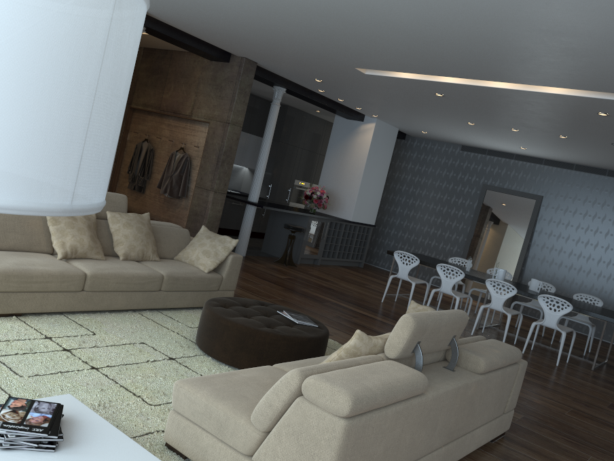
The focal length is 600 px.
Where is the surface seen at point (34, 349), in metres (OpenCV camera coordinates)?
(-1.76, 0.77, 3.88)

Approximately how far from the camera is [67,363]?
3780 mm

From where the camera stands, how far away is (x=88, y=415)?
282 centimetres

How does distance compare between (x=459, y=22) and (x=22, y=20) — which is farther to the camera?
(x=459, y=22)

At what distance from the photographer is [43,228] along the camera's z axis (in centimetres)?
503

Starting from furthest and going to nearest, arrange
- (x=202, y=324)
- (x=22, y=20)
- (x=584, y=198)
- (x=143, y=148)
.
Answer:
1. (x=584, y=198)
2. (x=143, y=148)
3. (x=202, y=324)
4. (x=22, y=20)

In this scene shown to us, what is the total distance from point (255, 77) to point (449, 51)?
14.7ft

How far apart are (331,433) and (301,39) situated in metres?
5.12

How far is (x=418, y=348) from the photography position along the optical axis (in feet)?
10.7

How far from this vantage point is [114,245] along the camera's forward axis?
5.48 m

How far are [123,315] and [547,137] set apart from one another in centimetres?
690

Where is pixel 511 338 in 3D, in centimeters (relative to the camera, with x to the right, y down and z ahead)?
(294, 155, 872)

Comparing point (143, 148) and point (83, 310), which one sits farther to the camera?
point (143, 148)

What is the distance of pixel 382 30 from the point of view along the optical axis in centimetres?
550

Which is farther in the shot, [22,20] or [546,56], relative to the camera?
[546,56]

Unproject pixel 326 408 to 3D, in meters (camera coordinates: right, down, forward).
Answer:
(0.08, 0.73, 2.50)

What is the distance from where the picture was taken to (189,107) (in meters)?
9.18

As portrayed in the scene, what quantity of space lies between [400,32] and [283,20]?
125cm

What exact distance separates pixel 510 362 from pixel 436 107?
215 inches

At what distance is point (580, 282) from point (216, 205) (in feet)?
22.4

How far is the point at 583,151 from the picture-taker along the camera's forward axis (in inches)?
377

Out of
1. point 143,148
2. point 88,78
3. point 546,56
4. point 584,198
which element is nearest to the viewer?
point 88,78

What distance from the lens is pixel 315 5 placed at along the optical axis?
5.23 metres
